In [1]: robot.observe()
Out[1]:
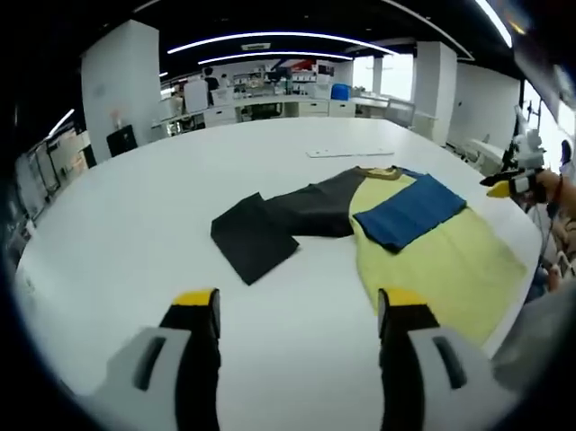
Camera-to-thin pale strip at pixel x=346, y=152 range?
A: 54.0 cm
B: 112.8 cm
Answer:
A: 54.0 cm
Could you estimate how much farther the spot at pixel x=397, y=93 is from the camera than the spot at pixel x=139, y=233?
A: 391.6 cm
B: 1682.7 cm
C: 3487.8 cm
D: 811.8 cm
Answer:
A: 391.6 cm
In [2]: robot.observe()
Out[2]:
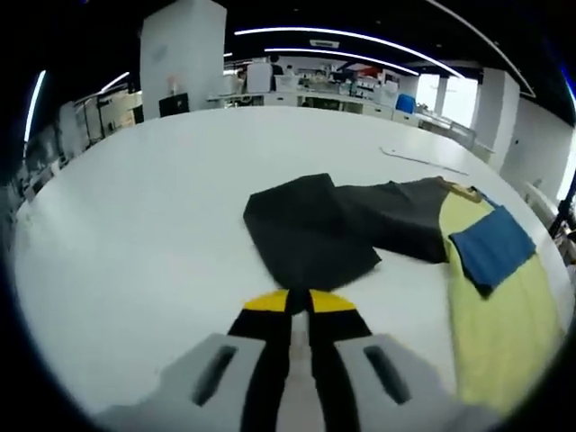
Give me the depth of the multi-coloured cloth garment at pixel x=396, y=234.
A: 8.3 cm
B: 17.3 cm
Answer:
B: 17.3 cm
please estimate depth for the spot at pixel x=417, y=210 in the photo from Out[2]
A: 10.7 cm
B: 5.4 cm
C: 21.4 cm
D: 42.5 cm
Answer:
C: 21.4 cm
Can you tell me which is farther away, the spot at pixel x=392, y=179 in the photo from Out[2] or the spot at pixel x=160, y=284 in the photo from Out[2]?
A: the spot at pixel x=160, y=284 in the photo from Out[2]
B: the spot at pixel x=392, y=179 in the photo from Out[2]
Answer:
B: the spot at pixel x=392, y=179 in the photo from Out[2]
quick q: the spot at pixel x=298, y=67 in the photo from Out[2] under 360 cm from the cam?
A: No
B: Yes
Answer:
A: No
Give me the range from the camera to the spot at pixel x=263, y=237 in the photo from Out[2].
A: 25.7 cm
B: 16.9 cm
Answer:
B: 16.9 cm
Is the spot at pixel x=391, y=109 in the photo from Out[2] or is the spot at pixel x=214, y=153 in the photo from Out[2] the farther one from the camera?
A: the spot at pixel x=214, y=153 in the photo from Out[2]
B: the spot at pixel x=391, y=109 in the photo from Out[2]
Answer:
B: the spot at pixel x=391, y=109 in the photo from Out[2]
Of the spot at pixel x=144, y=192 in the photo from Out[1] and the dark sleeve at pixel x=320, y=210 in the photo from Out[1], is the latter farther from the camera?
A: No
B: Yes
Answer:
A: No
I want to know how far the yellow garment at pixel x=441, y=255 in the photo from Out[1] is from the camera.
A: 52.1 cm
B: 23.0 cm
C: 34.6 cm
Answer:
B: 23.0 cm
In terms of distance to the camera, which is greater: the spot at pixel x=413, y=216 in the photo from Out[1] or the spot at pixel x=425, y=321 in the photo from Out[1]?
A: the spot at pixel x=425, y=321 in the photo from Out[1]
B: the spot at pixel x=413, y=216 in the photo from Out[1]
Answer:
B: the spot at pixel x=413, y=216 in the photo from Out[1]
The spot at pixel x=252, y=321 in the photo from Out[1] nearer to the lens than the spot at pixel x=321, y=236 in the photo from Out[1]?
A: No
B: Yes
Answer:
B: Yes
